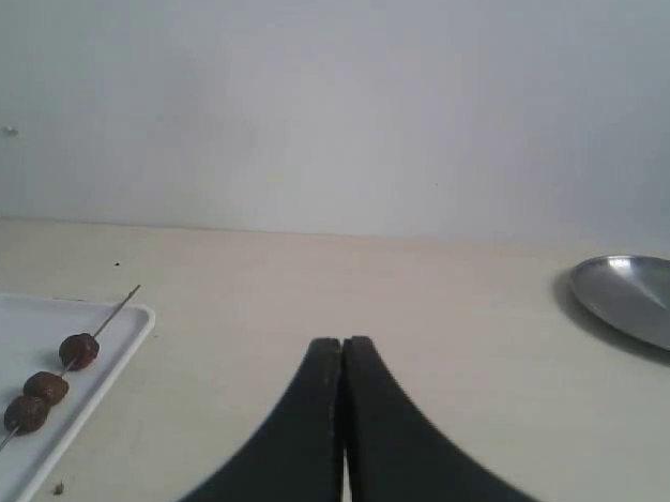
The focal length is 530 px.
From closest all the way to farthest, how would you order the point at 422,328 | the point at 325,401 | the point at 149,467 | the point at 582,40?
1. the point at 325,401
2. the point at 149,467
3. the point at 422,328
4. the point at 582,40

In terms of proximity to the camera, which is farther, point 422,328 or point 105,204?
point 105,204

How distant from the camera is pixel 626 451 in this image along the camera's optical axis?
393 mm

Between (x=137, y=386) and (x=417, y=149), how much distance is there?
16.30 inches

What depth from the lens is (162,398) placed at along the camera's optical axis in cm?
41.1

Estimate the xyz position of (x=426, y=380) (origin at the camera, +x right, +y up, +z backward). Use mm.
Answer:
(77, -108, -449)

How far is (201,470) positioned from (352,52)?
454mm

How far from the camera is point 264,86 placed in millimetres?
623

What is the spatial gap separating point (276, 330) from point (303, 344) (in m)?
0.032

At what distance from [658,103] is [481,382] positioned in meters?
0.399

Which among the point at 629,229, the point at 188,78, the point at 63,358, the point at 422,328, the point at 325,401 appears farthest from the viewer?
the point at 629,229

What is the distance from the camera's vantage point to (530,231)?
0.693 metres

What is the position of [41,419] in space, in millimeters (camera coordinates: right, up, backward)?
(-209, -120, -384)

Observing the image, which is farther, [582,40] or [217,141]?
[217,141]

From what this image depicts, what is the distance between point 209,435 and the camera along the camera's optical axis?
15.10 inches

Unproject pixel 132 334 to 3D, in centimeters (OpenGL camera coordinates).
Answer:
(-18.3, -7.5, -48.1)

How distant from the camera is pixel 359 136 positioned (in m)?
0.645

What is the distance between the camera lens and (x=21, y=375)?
0.426m

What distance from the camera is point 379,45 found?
0.590 meters

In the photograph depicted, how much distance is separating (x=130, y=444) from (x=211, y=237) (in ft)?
1.118

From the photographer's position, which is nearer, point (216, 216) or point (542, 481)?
point (542, 481)

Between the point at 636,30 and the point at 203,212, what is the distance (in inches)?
21.85

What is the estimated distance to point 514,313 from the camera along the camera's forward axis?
1.807ft
